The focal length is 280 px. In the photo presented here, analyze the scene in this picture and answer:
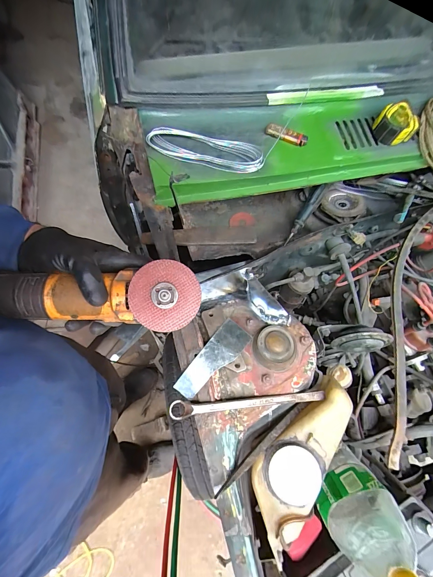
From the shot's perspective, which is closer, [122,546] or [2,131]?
[122,546]

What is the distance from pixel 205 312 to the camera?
472 mm

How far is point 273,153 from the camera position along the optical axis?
504 millimetres

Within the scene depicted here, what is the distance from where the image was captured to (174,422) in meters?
0.722

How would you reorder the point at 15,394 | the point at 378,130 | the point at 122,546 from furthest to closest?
the point at 122,546 > the point at 378,130 > the point at 15,394

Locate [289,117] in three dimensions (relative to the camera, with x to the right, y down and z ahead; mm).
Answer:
(138, -321, 517)

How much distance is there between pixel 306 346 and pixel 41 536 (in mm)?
413

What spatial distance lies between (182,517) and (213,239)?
1.225m

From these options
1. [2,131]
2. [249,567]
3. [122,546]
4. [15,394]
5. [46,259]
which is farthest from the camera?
[2,131]

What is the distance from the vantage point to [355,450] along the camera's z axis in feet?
1.877

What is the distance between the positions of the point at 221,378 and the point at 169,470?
3.163ft

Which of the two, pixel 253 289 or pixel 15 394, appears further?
pixel 253 289

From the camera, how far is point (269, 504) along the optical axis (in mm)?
389

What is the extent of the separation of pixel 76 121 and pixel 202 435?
215.7 cm

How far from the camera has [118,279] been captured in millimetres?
324

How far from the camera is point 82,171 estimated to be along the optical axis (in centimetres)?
168.1

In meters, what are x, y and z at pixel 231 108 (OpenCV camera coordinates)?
(0.027, -0.338, 0.517)

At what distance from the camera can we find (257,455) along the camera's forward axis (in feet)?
1.301

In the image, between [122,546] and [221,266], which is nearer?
[221,266]

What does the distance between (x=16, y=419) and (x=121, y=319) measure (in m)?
0.131

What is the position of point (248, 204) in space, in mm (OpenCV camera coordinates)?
(75, -200, 654)

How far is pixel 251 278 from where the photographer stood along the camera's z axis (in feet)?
1.801

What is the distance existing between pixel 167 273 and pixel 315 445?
0.331m
